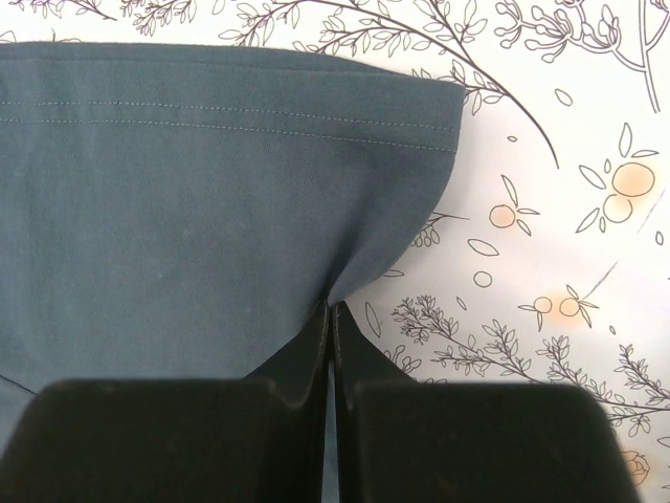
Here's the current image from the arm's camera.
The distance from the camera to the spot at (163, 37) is 14.1 centimetres.
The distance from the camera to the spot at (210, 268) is 15.4 centimetres.
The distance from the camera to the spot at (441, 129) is 13.2 centimetres.
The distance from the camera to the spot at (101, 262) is 15.8 centimetres.
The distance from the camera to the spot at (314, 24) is 13.5 centimetres.
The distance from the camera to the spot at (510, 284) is 14.4 centimetres.
